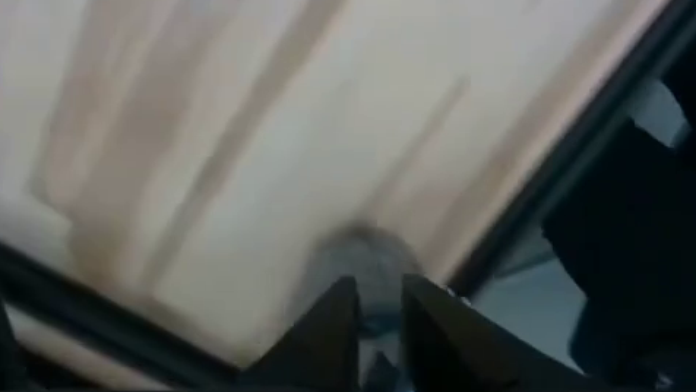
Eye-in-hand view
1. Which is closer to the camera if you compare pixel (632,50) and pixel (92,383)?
Pixel (632,50)
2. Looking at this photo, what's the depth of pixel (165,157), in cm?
24.1 cm
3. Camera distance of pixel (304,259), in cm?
26.1 cm
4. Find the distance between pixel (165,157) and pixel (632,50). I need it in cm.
23.7 cm
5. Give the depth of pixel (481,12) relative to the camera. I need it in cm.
22.7 cm
